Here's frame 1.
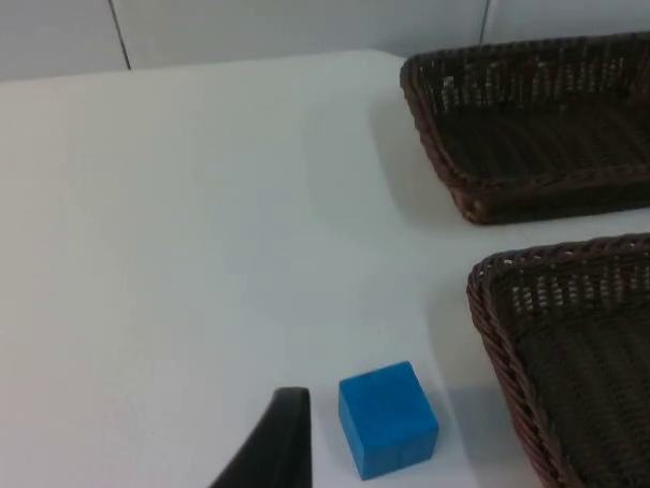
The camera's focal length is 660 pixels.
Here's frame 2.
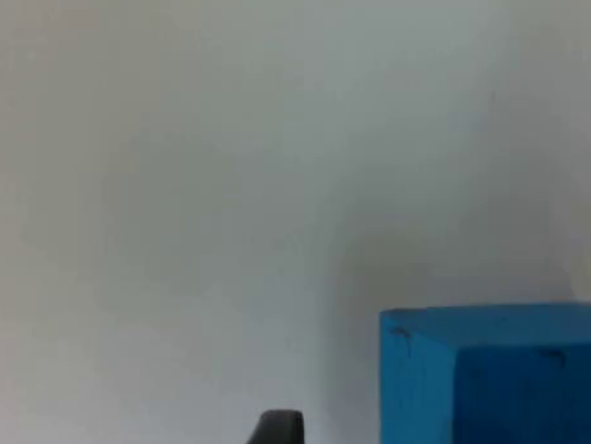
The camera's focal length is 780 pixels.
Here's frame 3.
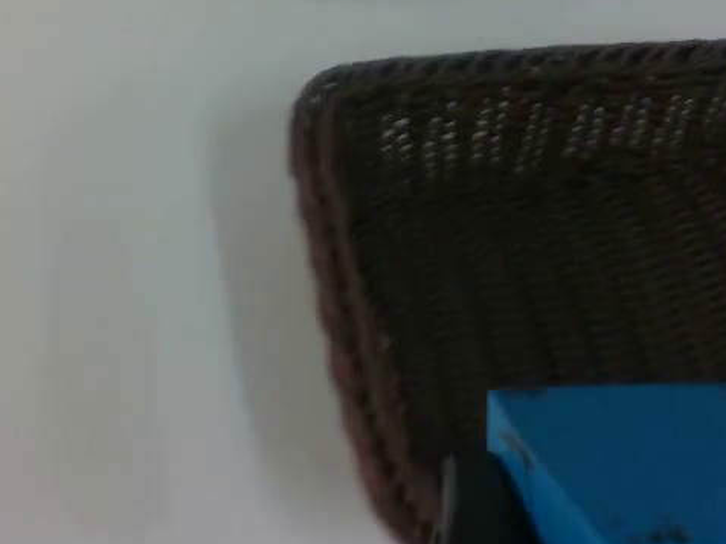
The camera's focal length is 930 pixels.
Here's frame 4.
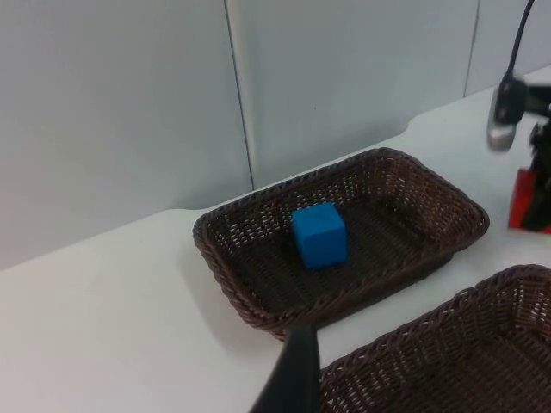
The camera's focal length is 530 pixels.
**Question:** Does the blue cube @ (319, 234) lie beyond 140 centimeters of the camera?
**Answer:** No

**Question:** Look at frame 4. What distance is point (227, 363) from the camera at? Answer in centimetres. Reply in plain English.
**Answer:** Roughly 53.7 centimeters from the viewpoint.

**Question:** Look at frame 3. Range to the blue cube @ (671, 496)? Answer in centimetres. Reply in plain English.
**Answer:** About 8.4 centimeters.

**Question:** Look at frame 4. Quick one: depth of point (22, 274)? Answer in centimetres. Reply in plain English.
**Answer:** Its depth is about 66.0 centimeters.

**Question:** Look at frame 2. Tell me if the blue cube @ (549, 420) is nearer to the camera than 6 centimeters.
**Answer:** No

